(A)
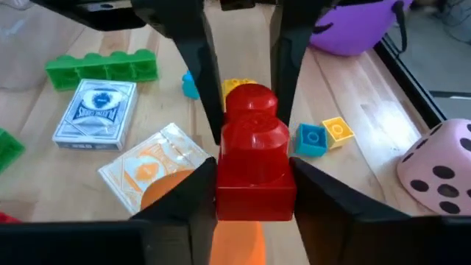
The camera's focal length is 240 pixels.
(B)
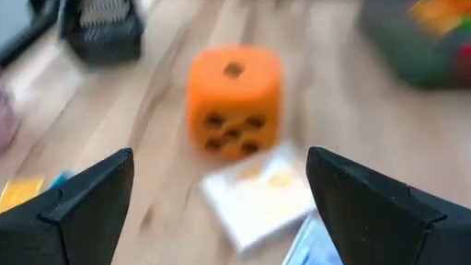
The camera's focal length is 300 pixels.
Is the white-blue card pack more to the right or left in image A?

Left

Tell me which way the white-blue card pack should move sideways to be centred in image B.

Left

